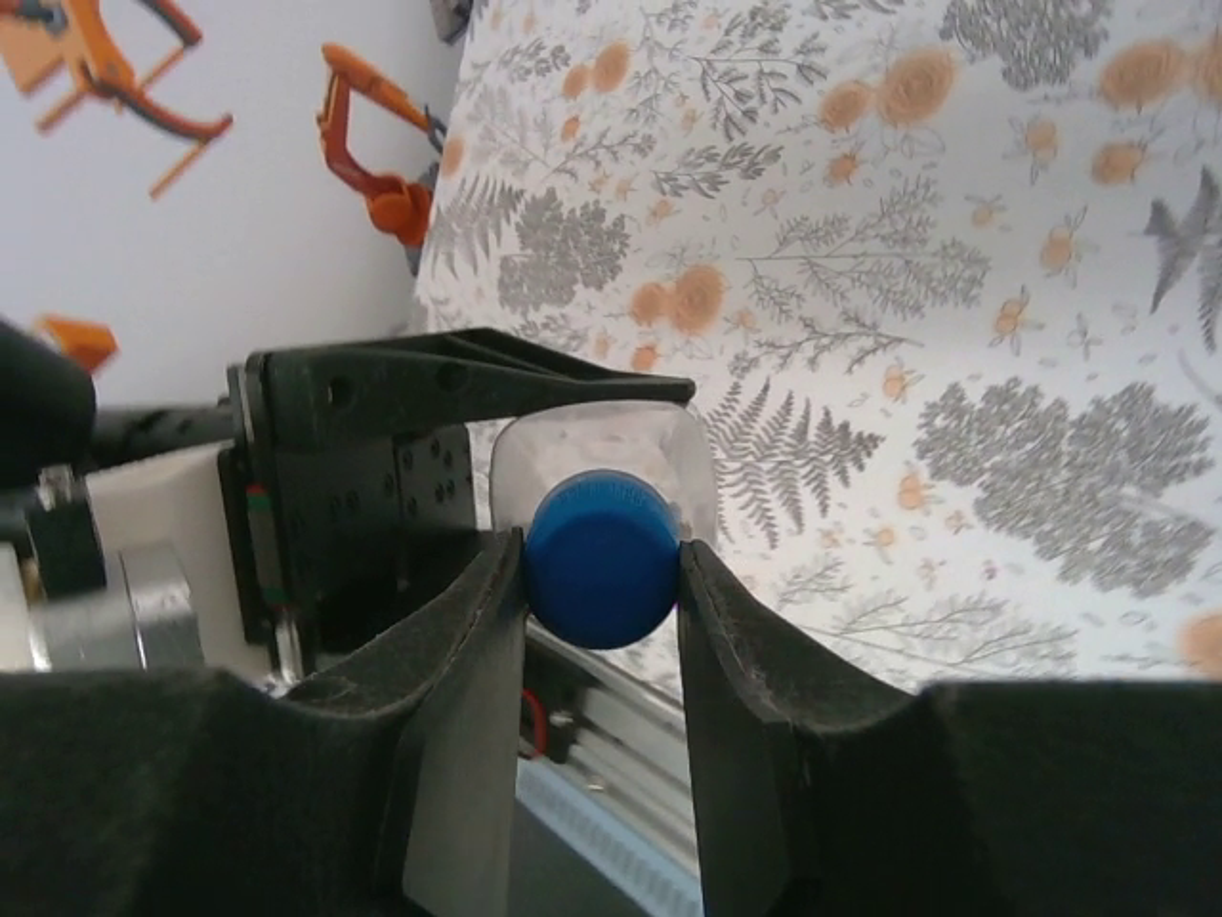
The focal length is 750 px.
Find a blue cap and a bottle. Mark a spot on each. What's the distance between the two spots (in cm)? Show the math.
Blue cap: pixel (604, 530), depth: about 13.1 cm
Bottle: pixel (608, 482), depth: about 13.9 cm
Gap in the image plane: about 0.8 cm
Depth gap = 13.9 - 13.1 = 0.8 cm
Straight-line distance = sqrt(gap in the image plane^2 + depth gap^2) = sqrt(0.8^2 + 0.8^2) = 1.1 cm
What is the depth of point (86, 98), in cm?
59.8
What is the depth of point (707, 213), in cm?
49.9
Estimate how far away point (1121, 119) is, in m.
0.335
